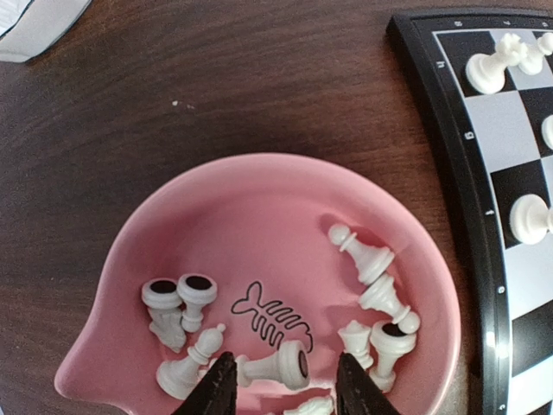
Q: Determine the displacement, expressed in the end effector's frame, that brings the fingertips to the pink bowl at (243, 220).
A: left 1.8 centimeters, up 3.9 centimeters, forward 3.8 centimeters
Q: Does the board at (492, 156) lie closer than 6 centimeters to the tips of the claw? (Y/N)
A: N
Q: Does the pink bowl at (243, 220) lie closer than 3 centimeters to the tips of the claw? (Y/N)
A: N
